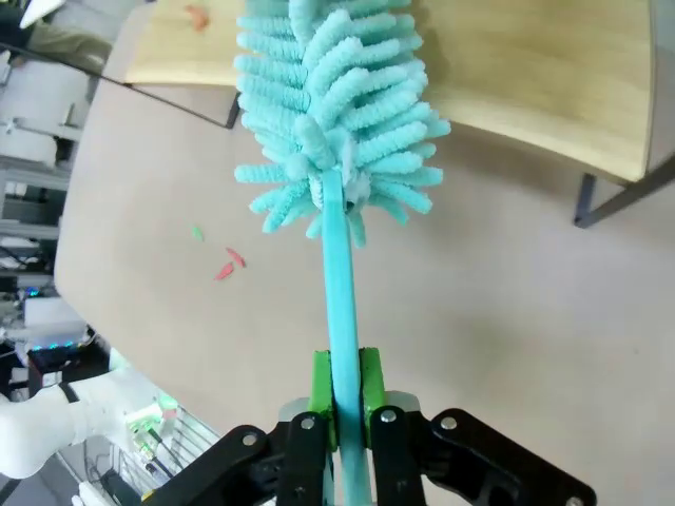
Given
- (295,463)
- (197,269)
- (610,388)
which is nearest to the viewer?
(295,463)

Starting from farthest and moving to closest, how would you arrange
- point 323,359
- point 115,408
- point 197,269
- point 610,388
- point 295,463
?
point 115,408 → point 197,269 → point 610,388 → point 323,359 → point 295,463

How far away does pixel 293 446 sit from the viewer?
0.091 m

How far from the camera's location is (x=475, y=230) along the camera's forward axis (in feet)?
1.058

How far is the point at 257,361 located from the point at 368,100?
32.0 cm

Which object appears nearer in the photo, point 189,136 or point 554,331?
point 554,331

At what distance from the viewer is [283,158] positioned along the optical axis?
0.147 m

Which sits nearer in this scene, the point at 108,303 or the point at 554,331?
the point at 554,331

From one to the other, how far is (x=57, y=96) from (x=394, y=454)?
314.7cm

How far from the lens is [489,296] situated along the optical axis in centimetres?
31.6

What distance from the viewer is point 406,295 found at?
1.177ft

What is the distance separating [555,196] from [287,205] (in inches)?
9.75

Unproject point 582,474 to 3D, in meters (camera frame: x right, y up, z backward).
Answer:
(0.233, -0.194, -0.260)

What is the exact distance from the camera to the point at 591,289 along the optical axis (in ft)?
0.876

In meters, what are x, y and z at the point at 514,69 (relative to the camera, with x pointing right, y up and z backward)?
(0.084, 0.089, -0.145)

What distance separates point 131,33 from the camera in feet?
1.650

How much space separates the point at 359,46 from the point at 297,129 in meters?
0.040

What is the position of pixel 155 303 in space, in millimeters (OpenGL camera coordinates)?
(-230, -51, -469)

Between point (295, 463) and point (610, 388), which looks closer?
point (295, 463)

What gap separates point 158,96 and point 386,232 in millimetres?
371

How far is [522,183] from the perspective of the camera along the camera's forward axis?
29.8 centimetres

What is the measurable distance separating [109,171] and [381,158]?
1.749 ft

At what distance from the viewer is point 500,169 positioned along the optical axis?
0.309 m
